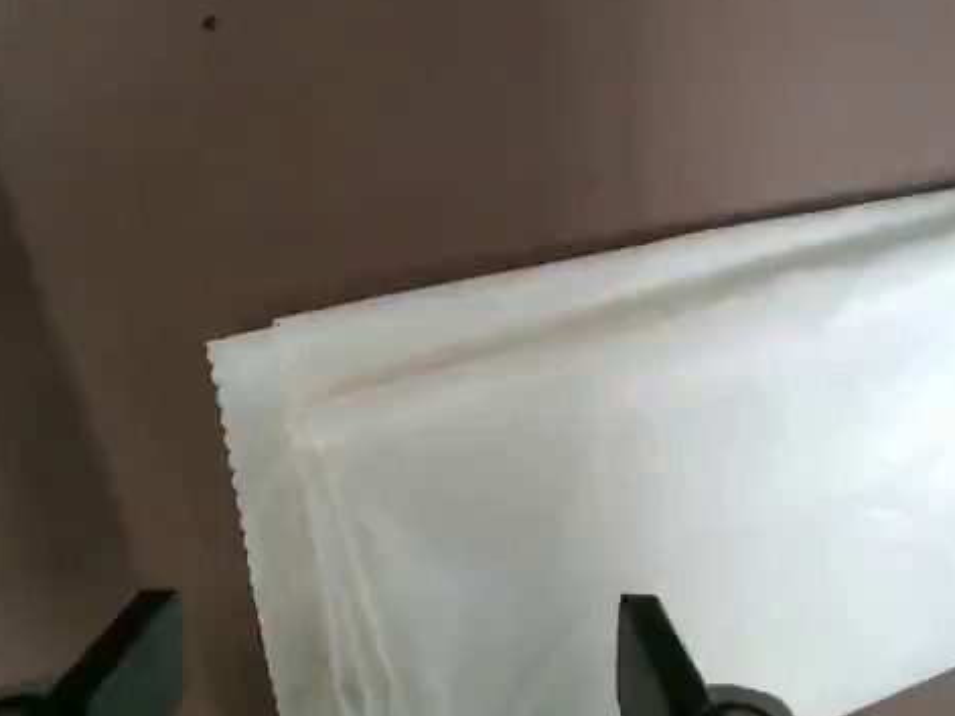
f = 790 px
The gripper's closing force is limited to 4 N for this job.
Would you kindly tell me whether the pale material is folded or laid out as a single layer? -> It appears to be folded, with layered edges showing.
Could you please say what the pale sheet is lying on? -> A brown surface.
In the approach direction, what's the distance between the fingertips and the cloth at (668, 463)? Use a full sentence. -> Projected onto the approach axis, the distance from the fingertips to the cloth at (668, 463) comes to 128 mm.
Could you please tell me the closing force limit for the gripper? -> The closing force limit is 4 N.
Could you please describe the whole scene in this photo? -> A pale, off-white sheet of thin material, with layered edges and a scalloped or jagged left edge, lies on a plain brown surface. Two dark gripper fingers reach in from the bottom of the view, and there is a small dark spot on the surface near the top left.
